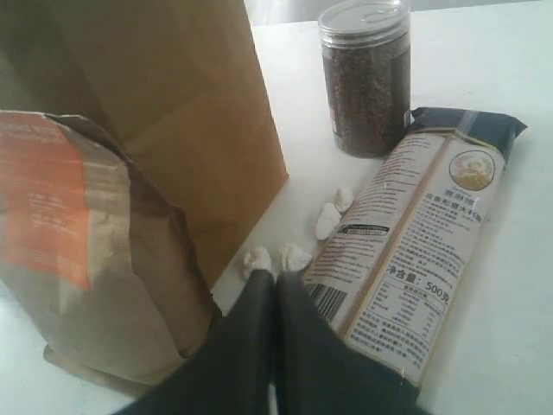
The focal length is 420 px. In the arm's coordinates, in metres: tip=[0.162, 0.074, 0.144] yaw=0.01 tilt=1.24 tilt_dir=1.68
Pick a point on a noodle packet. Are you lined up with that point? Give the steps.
Noodle packet: at (409, 241)
Where the gripper would land if lowered vertically: below the image
Gap right in the image ≈ 0.059 m
Gap up in the image ≈ 0.118 m
Image right, in the arm's axes = (cos(yaw), sin(yaw)) = (cos(0.01), sin(0.01)) = (1.000, 0.010)
Image up, in the arm's axes = (-sin(yaw), cos(yaw)) = (-0.010, 1.000)
Move = gap right × image right + gap up × image up = 0.059 × (1.000, 0.010) + 0.118 × (-0.010, 1.000) = (0.058, 0.119) m
Goal = tip + move = (0.162, 0.074) + (0.058, 0.119) = (0.220, 0.193) m
Length of the move = √(0.058² + 0.119²) = 0.132 m
Lined up (within 0.02 m)? 0.132 ≥ 0.02, so no
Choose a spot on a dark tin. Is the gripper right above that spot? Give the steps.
Dark tin: at (364, 79)
Where the gripper would land if lowered vertically: below the image
Gap right in the image ≈ 0.057 m
Gap up in the image ≈ 0.254 m
Image right, in the arm's axes = (cos(yaw), sin(yaw)) = (cos(0.01), sin(0.01)) = (1.000, 0.010)
Image up, in the arm's axes = (-sin(yaw), cos(yaw)) = (-0.010, 1.000)
Move = gap right × image right + gap up × image up = 0.057 × (1.000, 0.010) + 0.254 × (-0.010, 1.000) = (0.054, 0.255) m
Goal = tip + move = (0.162, 0.074) + (0.054, 0.255) = (0.216, 0.329) m
Length of the move = √(0.054² + 0.255²) = 0.261 m
Lined up (within 0.02 m)? 0.261 ≥ 0.02, so no
